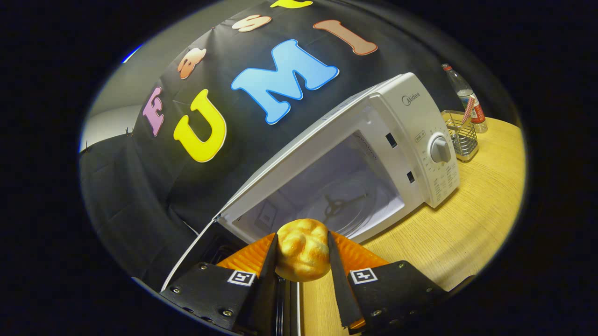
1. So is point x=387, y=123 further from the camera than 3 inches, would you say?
Yes
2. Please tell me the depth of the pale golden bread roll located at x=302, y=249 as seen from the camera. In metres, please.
~0.114 metres
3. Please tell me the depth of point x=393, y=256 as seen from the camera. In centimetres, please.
~18.6 centimetres
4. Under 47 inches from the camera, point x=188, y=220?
Yes
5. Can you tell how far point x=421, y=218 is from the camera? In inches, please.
~7.9 inches
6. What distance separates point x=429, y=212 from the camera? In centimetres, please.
~19.5 centimetres
